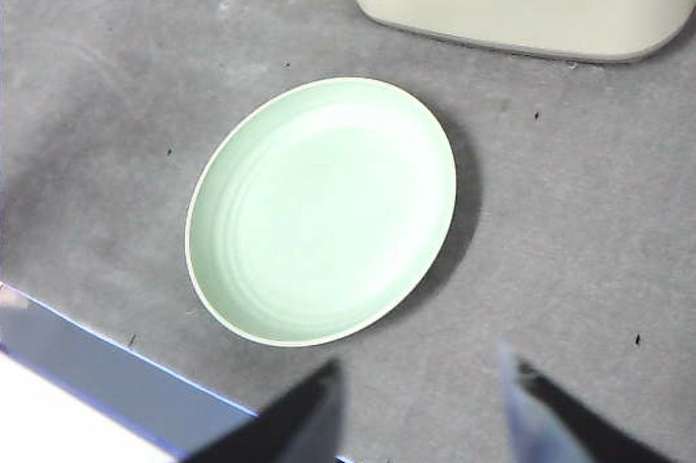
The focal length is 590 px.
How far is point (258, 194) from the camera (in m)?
0.43
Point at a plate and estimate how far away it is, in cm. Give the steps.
Position in the image: (319, 215)
Opposite edges: (209, 310), (431, 113)
Apparent size = sqrt((431 - 209)^2 + (310 - 113)^2) = 297 px
Physical size ≈ 19.5 cm
Depth = focal length * physical size / apparent size = 590 * 19.5 / 297 = 38.7 cm
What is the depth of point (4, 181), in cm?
52.8
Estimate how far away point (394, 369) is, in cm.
36.5
